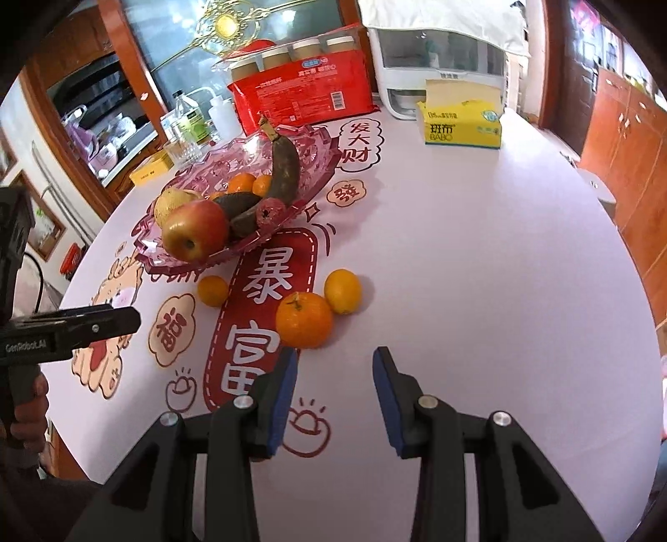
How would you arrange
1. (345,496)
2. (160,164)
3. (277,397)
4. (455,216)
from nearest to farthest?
(277,397), (345,496), (455,216), (160,164)

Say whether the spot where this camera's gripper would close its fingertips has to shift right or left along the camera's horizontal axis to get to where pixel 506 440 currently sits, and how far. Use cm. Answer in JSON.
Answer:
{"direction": "right", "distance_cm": 5.0}

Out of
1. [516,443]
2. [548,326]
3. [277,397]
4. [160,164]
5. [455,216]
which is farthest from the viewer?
[160,164]

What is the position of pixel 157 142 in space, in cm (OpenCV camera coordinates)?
(-126.2, -103.3, 126.8)

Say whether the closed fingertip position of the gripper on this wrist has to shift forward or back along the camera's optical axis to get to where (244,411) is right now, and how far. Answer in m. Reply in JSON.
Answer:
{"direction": "back", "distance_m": 0.059}

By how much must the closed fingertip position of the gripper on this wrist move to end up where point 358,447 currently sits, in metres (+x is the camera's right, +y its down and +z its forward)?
(0.016, 0.078, 0.026)

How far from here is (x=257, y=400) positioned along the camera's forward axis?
0.257 feet

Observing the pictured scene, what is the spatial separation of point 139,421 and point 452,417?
299 millimetres

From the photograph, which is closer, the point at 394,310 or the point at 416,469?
the point at 416,469

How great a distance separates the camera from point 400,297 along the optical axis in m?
0.215

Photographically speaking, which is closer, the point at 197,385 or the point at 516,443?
the point at 516,443

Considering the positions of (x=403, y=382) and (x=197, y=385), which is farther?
(x=197, y=385)

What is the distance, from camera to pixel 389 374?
0.299ft

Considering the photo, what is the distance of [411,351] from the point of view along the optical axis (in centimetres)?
18.7

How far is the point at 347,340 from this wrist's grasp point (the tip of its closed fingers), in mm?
75

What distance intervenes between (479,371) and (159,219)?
35.6 cm

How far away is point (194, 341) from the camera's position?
0.232 metres

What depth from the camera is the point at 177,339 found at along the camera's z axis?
0.778 ft

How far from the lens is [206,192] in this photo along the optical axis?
0.340 metres

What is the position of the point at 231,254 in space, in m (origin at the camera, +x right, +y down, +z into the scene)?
(-0.081, -0.026, 0.189)

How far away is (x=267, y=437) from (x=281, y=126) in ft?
1.270

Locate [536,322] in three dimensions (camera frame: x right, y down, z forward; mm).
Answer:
(178, 31, 171)

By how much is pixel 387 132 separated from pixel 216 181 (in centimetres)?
30.5

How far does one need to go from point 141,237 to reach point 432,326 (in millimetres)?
337

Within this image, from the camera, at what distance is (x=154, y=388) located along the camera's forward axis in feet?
0.686

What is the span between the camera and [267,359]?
0.207 m

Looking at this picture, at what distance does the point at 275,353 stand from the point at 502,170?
0.380m
